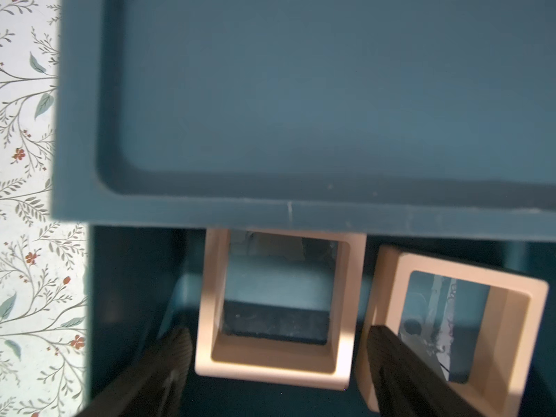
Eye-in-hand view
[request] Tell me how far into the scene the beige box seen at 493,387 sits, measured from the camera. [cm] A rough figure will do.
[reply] The beige box seen at 493,387 sits about 11 cm away.
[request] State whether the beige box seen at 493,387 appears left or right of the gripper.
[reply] Right for the beige box seen at 493,387.
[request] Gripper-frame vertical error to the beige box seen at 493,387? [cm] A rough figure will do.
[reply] That's 3 cm down, gripper frame.
